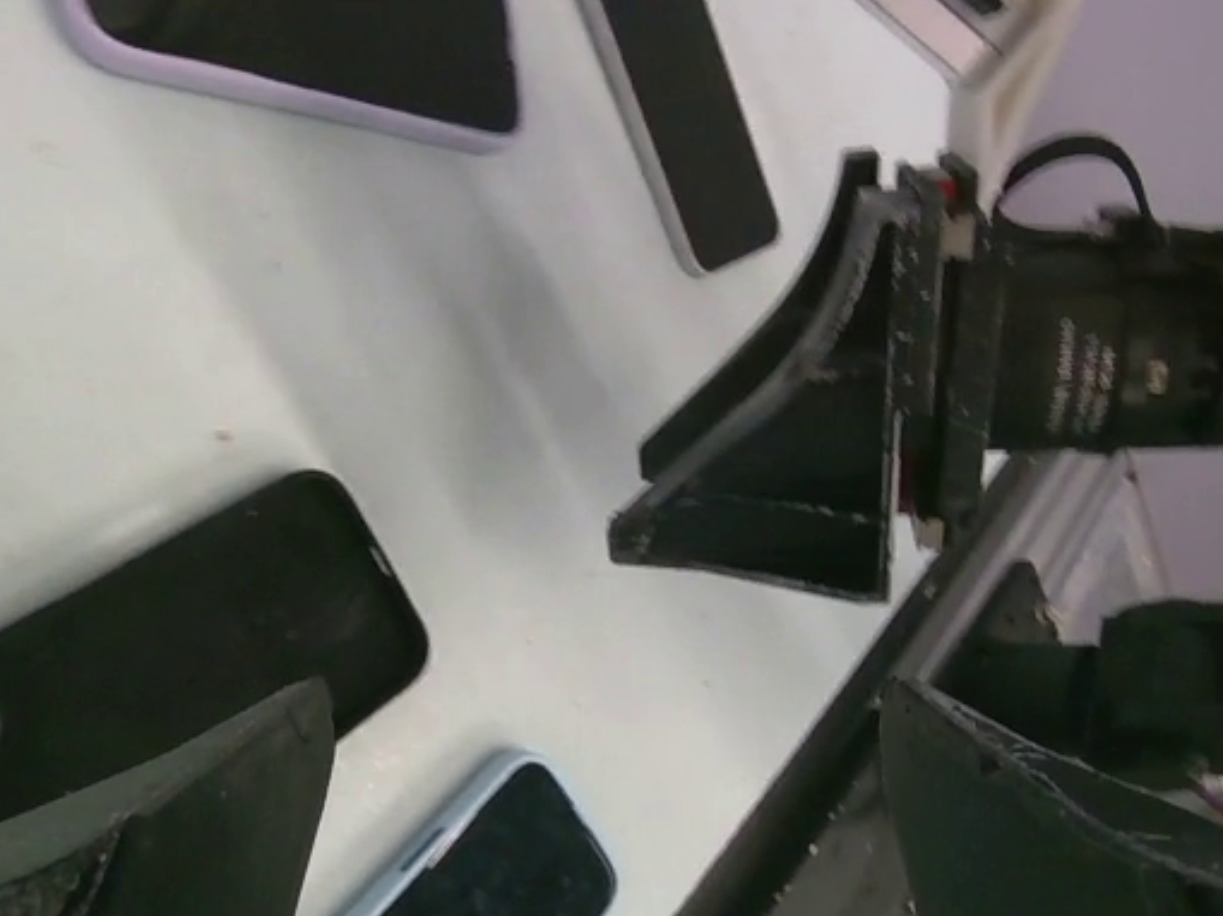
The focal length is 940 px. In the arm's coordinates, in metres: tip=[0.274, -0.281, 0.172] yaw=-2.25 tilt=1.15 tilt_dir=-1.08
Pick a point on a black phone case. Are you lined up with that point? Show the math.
Black phone case: pixel (275, 595)
Spot straight below the gripper: (238, 692)
Offset right in the picture ~ 0.007 m
Offset up in the picture ~ 0.028 m
Picture right, in the arm's axes = (cos(yaw), sin(yaw)) = (cos(-2.25), sin(-2.25)) = (-0.628, -0.778)
Picture up, in the arm's axes = (-sin(yaw), cos(yaw)) = (0.778, -0.628)
Move = offset right * picture right + offset up * picture up = 0.007 * (-0.628, -0.778) + 0.028 * (0.778, -0.628) = (0.017, -0.023) m
Goal = tip + move = (0.274, -0.281) + (0.017, -0.023) = (0.291, -0.304) m
Distance to move = sqrt(0.017**2 + (-0.023)**2) = 0.029 m
Lined up (within 0.02 m)? 0.029 >= 0.02, so no
